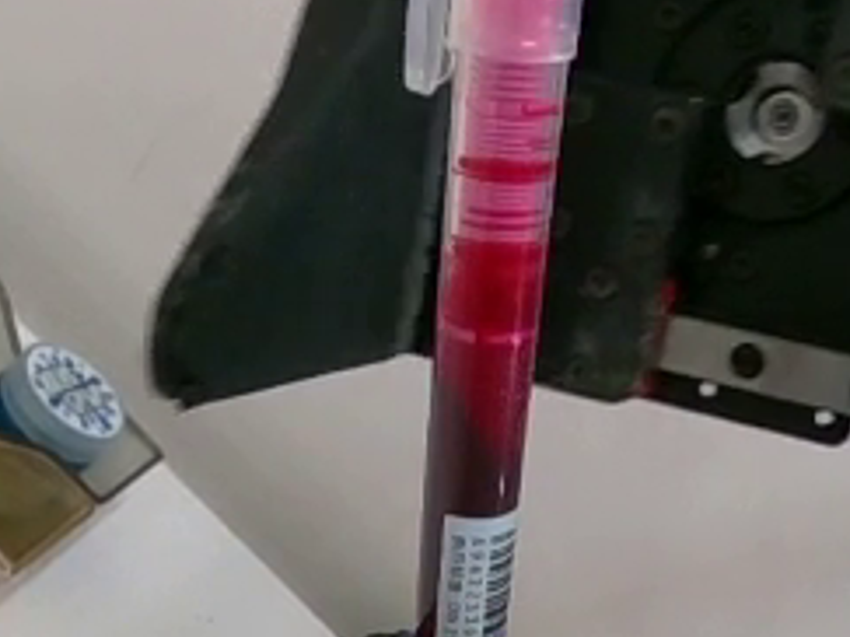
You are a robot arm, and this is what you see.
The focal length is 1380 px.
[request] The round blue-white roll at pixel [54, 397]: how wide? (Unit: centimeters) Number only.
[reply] 6.1
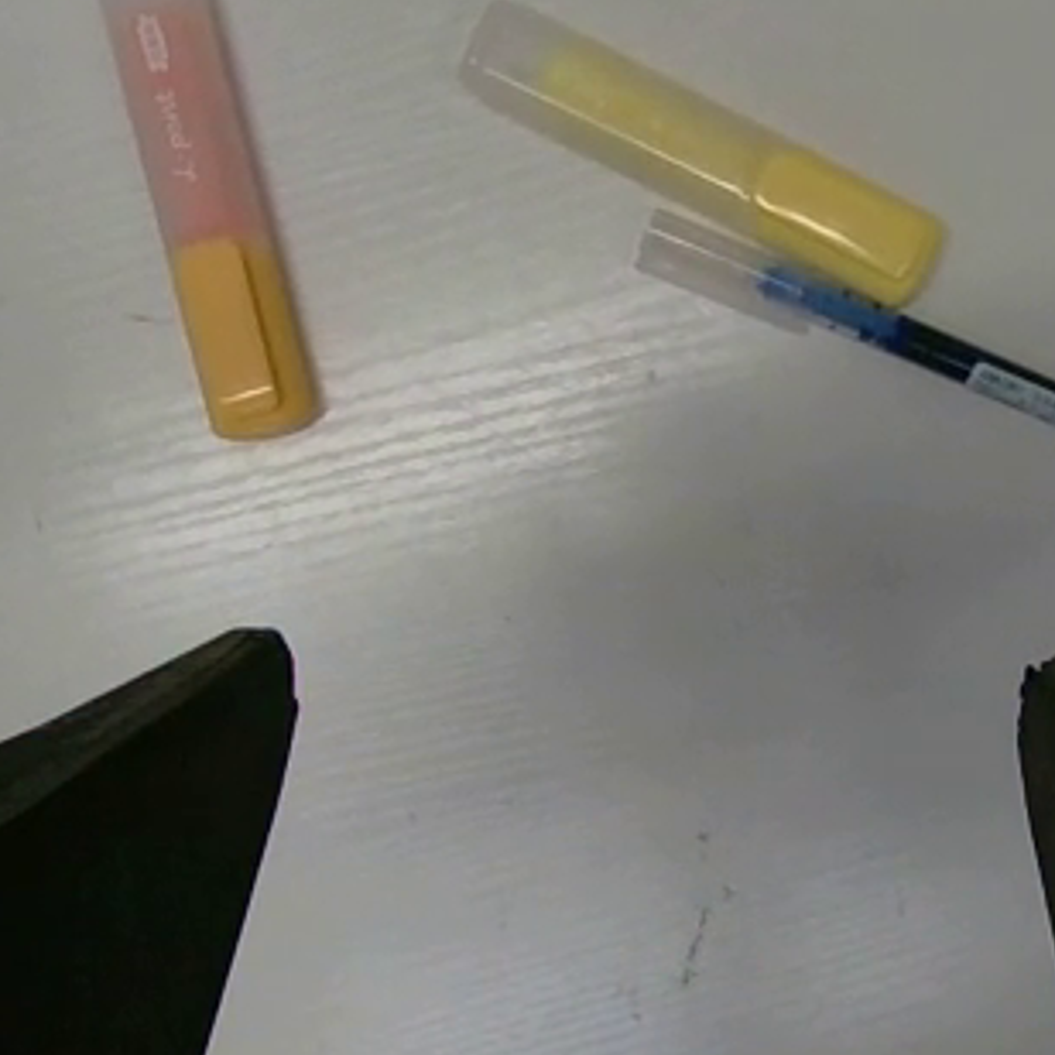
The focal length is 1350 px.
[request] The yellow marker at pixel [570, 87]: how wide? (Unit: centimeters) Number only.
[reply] 2.4
